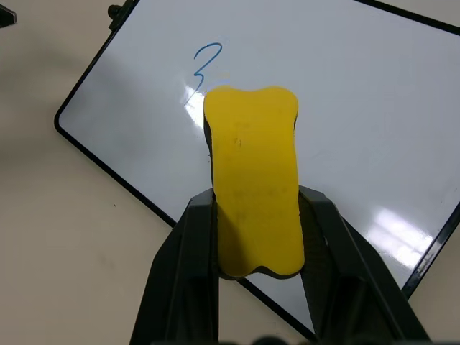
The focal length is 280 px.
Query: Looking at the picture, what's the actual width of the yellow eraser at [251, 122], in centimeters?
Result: Around 2.5 centimeters
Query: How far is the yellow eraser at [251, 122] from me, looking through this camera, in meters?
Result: Around 0.093 meters
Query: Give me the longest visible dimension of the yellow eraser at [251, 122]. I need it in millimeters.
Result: Around 58 millimeters
